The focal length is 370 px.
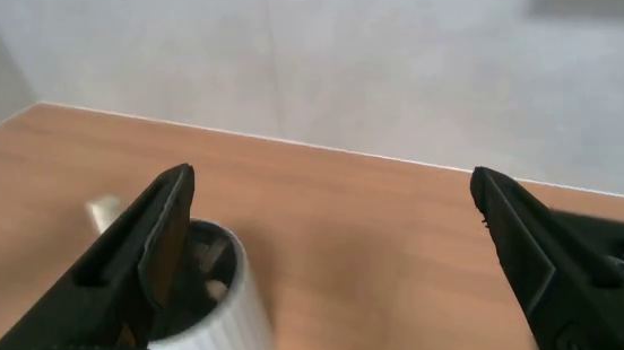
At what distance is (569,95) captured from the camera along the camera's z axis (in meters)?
0.601

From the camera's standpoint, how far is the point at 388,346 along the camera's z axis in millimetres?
496

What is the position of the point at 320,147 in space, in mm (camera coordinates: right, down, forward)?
(20, -61, 828)

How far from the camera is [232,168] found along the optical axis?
834mm

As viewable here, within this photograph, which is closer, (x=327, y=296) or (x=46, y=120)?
(x=327, y=296)

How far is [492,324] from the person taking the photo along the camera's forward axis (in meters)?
0.510

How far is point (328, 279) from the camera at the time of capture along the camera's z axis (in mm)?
588

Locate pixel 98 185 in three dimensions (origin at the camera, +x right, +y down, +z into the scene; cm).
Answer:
(-47.8, 2.5, 82.0)

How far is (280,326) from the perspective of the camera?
0.528 metres

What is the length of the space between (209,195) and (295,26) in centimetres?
37.4

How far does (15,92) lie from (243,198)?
0.768 m

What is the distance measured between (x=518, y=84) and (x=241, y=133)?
57.7cm

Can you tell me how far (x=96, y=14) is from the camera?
799 millimetres

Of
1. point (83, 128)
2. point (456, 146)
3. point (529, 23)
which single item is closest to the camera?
point (529, 23)

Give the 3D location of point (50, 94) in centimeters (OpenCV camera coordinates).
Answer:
(-73.1, -22.6, 102.4)

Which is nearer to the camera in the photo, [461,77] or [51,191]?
[461,77]

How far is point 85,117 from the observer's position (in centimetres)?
106.9

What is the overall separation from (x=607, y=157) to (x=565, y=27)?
25.5cm

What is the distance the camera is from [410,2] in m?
0.591

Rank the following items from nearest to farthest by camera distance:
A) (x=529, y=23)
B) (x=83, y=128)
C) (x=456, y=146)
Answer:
1. (x=529, y=23)
2. (x=456, y=146)
3. (x=83, y=128)

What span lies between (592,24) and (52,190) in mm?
1056

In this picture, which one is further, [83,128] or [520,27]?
[83,128]

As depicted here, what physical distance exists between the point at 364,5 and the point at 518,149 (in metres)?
0.384
